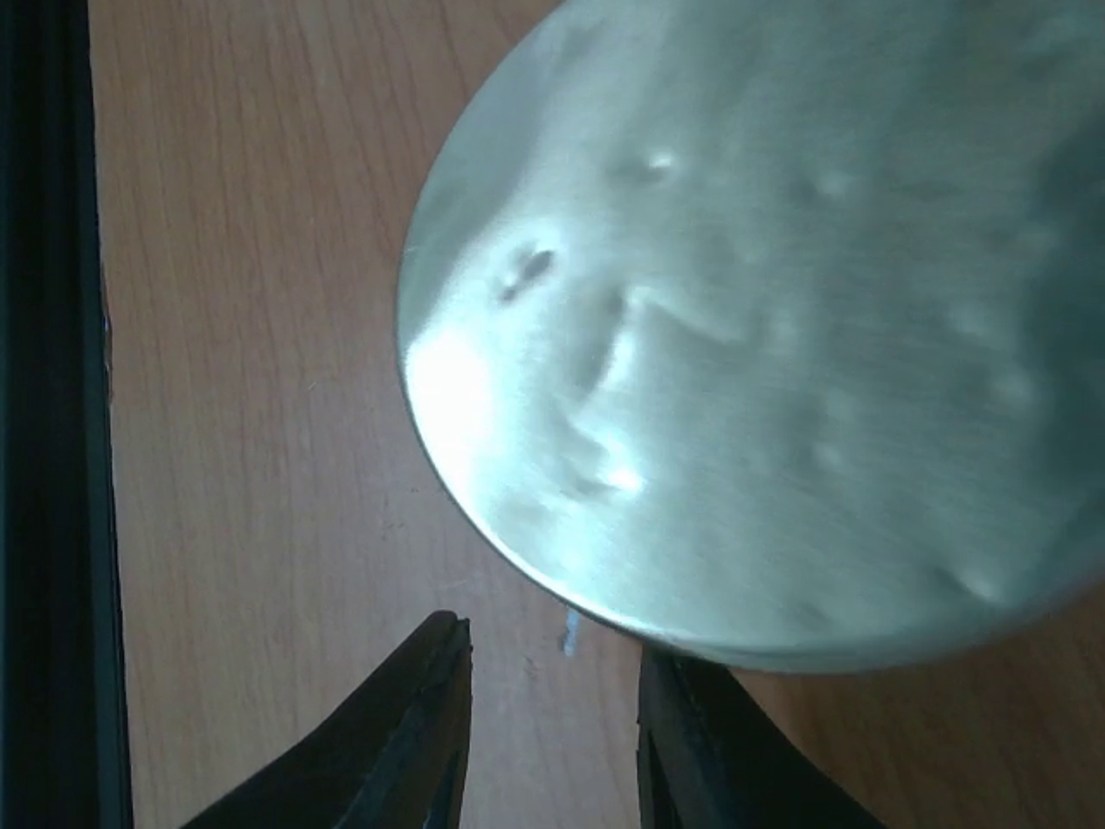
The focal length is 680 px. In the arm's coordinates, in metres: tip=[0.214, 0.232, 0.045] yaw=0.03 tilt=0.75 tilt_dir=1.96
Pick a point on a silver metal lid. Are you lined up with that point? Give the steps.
Silver metal lid: at (753, 280)
Where the gripper would land if it went straight down: (621, 635)
Error right in the image ≈ 0.030 m
Error up in the image ≈ 0.037 m
Image right, in the arm's axes = (cos(yaw), sin(yaw)) = (cos(0.03), sin(0.03)) = (1.000, 0.030)
Image up, in the arm's axes = (-sin(yaw), cos(yaw)) = (-0.030, 1.000)
Move = error right * image right + error up * image up = 0.030 * (1.000, 0.030) + 0.037 * (-0.030, 1.000) = (0.029, 0.038) m
Target = tip + move = (0.214, 0.232) + (0.029, 0.038) = (0.243, 0.270) m
Distance to move = sqrt(0.029^2 + 0.038^2) = 0.048 m
Lined up (within 0.02 m)? 0.048 >= 0.02, so no
